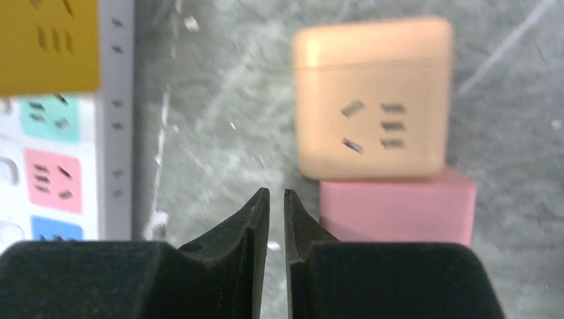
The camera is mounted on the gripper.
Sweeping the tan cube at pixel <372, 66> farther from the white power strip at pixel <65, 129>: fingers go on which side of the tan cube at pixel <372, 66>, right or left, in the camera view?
left
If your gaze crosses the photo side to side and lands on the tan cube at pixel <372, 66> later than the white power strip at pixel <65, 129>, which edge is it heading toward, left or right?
right
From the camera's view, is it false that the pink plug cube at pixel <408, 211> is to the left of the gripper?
yes
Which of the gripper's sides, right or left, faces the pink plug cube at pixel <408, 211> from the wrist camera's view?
right
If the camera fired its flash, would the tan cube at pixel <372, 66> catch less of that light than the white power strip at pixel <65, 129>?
no
